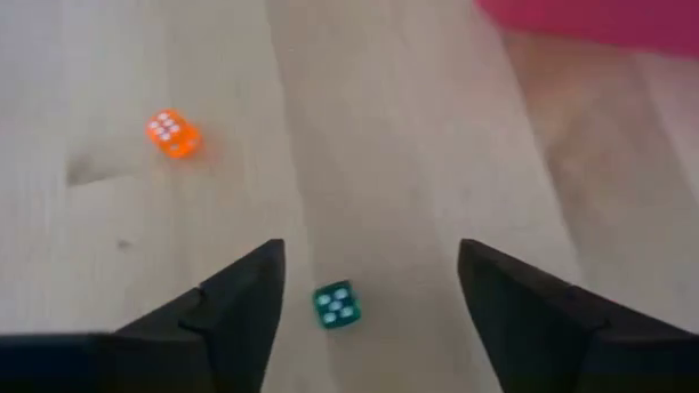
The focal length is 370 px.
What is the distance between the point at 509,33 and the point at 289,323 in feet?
0.47

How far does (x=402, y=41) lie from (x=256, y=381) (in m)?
0.13

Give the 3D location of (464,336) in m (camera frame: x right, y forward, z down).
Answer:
(0.039, 0.128, 0.048)

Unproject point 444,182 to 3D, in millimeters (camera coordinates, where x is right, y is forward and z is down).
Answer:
(36, 140, -5)

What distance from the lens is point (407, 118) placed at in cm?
14.6

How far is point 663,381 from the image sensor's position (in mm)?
48

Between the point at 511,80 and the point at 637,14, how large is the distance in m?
0.06

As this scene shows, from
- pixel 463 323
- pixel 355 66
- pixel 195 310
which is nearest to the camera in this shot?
pixel 195 310

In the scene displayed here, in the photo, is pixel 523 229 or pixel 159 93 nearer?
pixel 523 229

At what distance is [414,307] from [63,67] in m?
0.18

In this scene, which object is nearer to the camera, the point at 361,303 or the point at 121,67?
the point at 361,303

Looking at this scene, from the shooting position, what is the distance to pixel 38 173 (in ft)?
0.49

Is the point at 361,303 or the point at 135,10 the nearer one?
the point at 361,303

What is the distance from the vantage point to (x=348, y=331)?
0.426ft

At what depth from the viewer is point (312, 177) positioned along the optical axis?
0.14 m

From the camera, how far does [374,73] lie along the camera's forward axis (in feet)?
0.49

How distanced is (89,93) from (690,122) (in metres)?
0.24

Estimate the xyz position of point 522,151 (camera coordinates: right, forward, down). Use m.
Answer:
(0.065, 0.141, -0.017)

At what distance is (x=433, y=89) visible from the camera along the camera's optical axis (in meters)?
0.15

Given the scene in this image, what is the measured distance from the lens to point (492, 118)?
0.14 metres

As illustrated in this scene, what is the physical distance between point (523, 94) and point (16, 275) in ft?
0.69

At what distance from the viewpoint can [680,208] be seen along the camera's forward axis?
0.13m

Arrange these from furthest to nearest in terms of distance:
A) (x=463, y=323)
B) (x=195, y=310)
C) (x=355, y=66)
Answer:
(x=355, y=66) > (x=463, y=323) > (x=195, y=310)
